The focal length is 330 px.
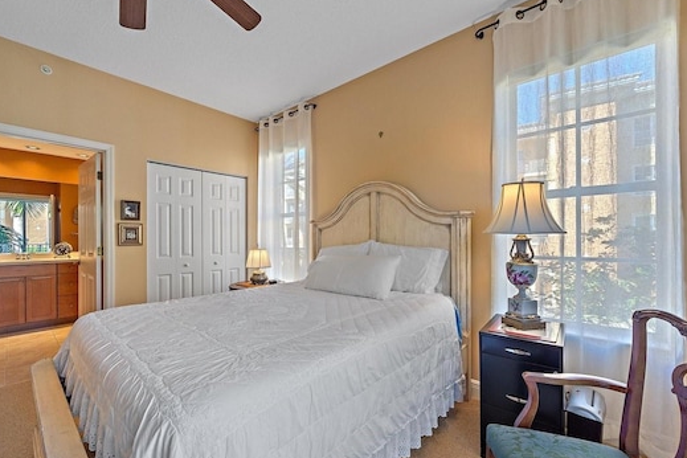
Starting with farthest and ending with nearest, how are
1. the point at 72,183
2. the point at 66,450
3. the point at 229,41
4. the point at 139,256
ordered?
the point at 72,183 → the point at 139,256 → the point at 229,41 → the point at 66,450

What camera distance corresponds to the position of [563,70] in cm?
223

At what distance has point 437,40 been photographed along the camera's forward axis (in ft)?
9.66

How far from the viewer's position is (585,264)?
83.1 inches

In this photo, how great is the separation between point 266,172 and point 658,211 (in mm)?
3779

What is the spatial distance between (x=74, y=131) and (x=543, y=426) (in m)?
4.35

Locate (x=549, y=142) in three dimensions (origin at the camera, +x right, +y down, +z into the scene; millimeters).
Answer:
(1358, -567, 2271)

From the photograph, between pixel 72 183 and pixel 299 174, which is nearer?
pixel 299 174

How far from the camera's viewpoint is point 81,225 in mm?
3862

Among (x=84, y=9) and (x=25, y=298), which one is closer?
(x=84, y=9)

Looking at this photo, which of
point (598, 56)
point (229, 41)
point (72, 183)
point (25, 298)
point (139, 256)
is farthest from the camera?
point (72, 183)

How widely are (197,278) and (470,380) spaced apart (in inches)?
128

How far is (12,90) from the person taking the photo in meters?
2.81

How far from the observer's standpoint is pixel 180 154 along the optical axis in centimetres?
396

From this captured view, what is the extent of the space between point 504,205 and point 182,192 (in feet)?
11.5

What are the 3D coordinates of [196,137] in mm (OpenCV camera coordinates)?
(-1836, -1137, 4126)

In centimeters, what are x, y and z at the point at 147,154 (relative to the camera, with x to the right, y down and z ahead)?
(-219, -83, 367)

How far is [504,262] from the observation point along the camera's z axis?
97.2 inches

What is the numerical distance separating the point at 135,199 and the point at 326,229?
211cm

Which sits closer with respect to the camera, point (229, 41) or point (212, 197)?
point (229, 41)

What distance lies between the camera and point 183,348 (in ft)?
4.51

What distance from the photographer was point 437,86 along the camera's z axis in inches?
116

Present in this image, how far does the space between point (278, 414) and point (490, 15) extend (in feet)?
9.88
